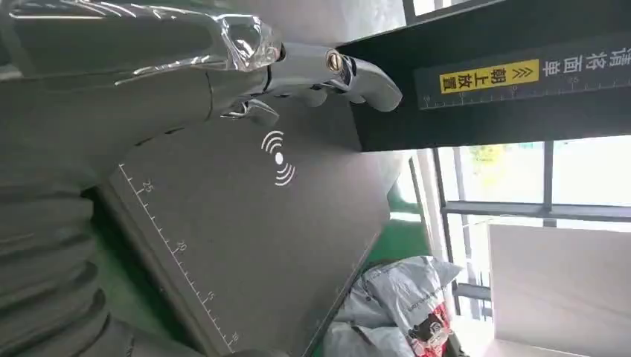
From the lens, the surface at (355, 284) is about 44.8 cm away.
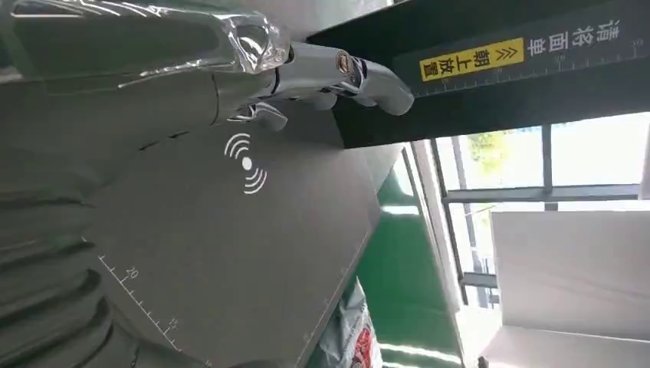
From the lens, the surface at (338, 354) is about 43.2 cm away.
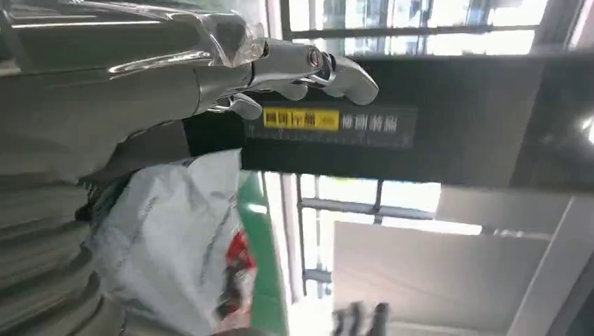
From the lens, the surface at (154, 145) is about 37.4 cm away.
